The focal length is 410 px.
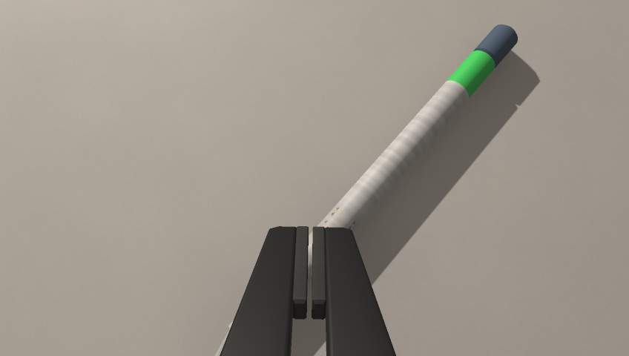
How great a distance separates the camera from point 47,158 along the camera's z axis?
0.11m

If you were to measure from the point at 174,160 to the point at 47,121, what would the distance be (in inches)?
1.49

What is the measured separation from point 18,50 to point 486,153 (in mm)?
134

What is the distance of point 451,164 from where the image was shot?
10.7 centimetres

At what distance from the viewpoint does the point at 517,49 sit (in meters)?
0.12

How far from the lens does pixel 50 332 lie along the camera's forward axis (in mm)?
98

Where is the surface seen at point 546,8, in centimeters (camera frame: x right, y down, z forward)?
(6.7, -4.9, 12.0)

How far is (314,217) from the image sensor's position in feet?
0.34

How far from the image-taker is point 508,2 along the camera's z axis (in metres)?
0.12

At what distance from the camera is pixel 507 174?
0.11m

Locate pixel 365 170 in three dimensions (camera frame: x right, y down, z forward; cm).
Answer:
(1.3, -0.2, 10.7)

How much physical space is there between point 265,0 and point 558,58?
0.09 metres

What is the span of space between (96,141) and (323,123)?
0.200 ft

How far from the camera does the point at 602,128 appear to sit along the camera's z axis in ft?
0.36
